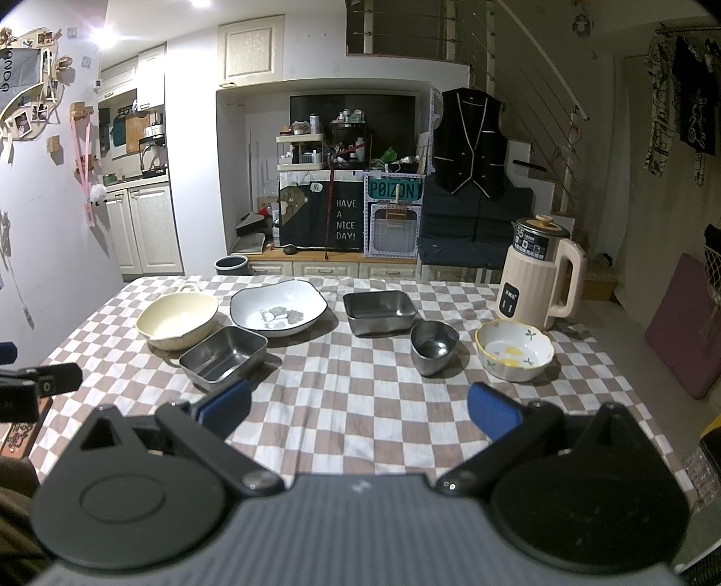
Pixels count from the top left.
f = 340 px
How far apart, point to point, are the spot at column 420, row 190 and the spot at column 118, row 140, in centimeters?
Just about 282.4cm.

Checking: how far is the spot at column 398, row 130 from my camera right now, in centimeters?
The spot at column 398, row 130 sits about 225.1cm away.

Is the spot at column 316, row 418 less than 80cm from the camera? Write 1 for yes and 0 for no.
1

